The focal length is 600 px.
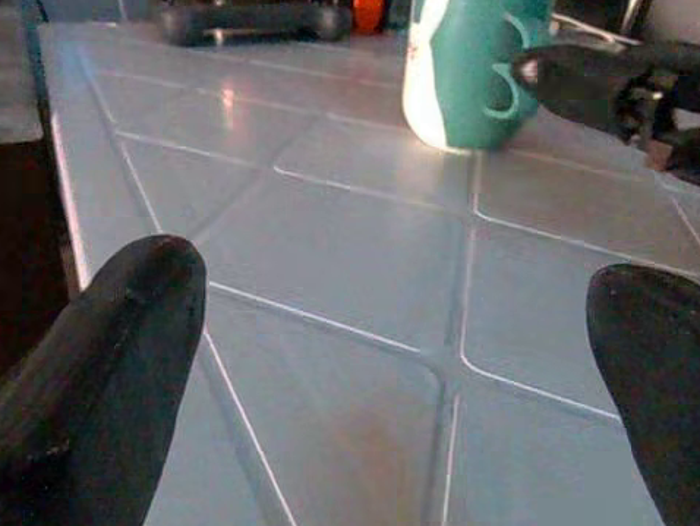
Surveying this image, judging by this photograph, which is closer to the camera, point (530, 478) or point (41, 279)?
point (530, 478)

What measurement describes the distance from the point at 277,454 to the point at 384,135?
0.850ft

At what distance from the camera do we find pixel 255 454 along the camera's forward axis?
152mm

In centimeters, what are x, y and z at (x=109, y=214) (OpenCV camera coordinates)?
(-10.4, -2.1, 25.8)

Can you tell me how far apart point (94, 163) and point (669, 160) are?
0.870 ft

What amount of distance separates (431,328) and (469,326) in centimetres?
1.4

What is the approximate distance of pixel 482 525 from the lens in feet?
0.459

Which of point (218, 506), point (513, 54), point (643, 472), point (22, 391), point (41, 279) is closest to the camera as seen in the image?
point (22, 391)

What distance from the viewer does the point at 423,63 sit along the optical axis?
1.111 feet

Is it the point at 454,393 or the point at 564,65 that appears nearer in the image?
the point at 454,393

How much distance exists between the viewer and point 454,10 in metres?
0.310

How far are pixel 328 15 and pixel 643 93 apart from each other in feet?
1.479

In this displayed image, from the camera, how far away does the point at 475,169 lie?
33.5 cm

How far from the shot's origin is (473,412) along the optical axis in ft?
0.562

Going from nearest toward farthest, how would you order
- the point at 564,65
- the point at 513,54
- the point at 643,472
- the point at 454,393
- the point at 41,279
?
the point at 643,472 → the point at 454,393 → the point at 564,65 → the point at 513,54 → the point at 41,279

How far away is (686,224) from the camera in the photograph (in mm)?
297

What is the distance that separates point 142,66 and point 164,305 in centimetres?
45.4

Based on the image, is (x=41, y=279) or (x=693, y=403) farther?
(x=41, y=279)

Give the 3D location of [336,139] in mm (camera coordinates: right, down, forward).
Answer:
(-8, -75, 362)

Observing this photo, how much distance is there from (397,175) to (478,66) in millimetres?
73

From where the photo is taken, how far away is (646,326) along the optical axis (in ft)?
0.280

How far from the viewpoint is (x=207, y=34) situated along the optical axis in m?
0.565

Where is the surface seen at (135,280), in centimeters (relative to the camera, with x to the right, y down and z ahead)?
(-2.9, 0.2, 8.1)
